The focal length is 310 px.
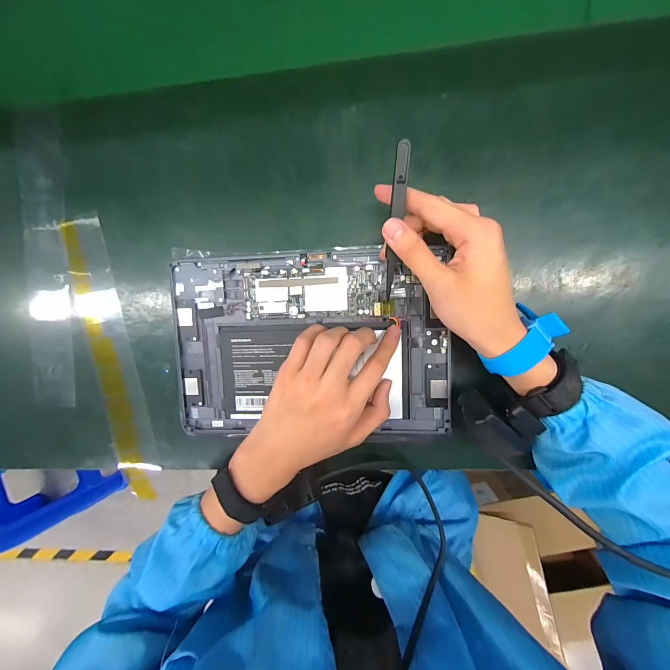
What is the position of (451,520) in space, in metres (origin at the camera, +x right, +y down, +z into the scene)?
(0.153, 0.243, 0.406)

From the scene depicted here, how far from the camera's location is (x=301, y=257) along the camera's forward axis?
277 mm

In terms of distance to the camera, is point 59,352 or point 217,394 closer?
point 217,394

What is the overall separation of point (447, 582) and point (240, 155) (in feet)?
1.494

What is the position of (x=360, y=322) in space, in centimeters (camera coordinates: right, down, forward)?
(2.3, -1.1, 28.2)

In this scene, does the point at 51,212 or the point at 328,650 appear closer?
the point at 328,650

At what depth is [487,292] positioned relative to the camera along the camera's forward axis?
0.215 meters

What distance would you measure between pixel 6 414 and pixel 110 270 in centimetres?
23.3

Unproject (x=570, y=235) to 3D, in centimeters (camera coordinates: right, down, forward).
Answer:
(21.4, -9.0, 28.1)

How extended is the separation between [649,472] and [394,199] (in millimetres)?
279

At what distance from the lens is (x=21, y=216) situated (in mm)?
326

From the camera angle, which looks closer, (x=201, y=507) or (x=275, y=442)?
(x=275, y=442)

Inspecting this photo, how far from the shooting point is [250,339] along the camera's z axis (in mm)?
295

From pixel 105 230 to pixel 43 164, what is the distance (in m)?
0.091

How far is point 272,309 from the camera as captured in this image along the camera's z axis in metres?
0.286

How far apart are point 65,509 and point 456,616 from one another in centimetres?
123.6

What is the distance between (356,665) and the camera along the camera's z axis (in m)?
0.258

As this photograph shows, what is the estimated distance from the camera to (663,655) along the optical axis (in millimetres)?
204

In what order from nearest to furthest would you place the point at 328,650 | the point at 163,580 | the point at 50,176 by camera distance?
the point at 328,650
the point at 163,580
the point at 50,176

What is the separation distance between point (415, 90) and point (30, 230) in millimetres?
411

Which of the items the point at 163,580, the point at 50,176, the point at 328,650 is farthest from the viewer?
the point at 50,176

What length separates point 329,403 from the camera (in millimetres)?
236

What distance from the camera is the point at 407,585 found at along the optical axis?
0.301 m
